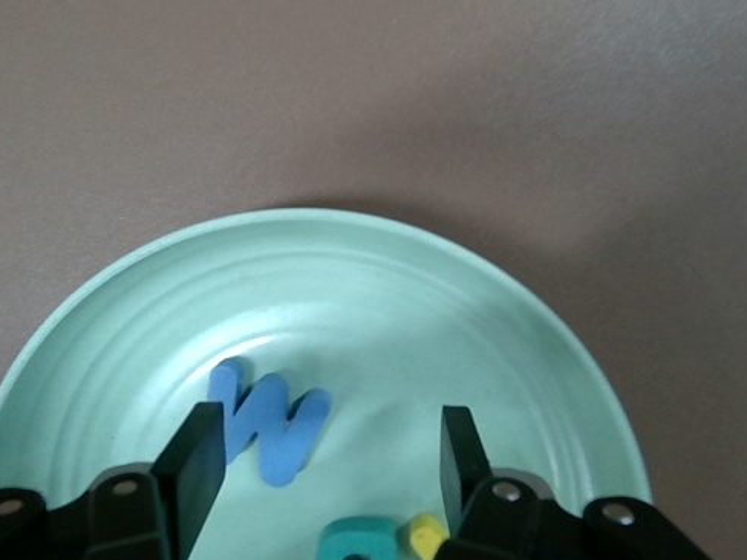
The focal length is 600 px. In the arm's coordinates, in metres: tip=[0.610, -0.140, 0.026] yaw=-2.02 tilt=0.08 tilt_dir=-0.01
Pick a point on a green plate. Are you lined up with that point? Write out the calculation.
Green plate: pixel (366, 308)
Going straight down, the gripper lands at: (340, 418)
Offset right in the image: about 0.009 m
Offset up in the image: about 0.036 m
Image right, in the arm's axes = (cos(yaw), sin(yaw)) = (cos(-2.02), sin(-2.02)) = (-0.434, -0.901)
Image up, in the arm's axes = (-sin(yaw), cos(yaw)) = (0.901, -0.434)
Move = offset right * image right + offset up * image up = 0.009 * (-0.434, -0.901) + 0.036 * (0.901, -0.434) = (0.029, -0.024) m
New position = tip + move = (0.610, -0.140) + (0.029, -0.024) = (0.639, -0.164) m
Distance to move = sqrt(0.029^2 + (-0.024)^2) = 0.038 m
Lined up (within 0.02 m)? 0.038 >= 0.02, so no
